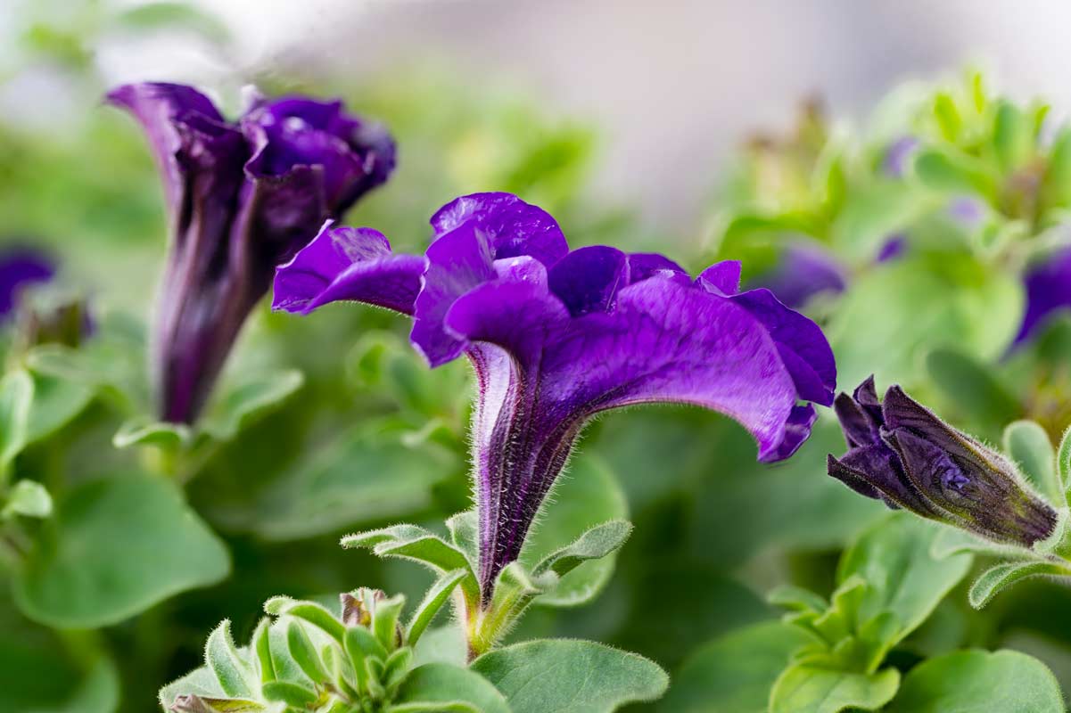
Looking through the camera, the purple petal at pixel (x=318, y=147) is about 8 inches away.
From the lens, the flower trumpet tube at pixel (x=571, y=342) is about 7 inches away.
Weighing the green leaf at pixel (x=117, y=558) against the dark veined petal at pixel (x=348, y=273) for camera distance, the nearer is the dark veined petal.
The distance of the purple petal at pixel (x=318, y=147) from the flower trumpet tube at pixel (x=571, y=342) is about 2 inches.
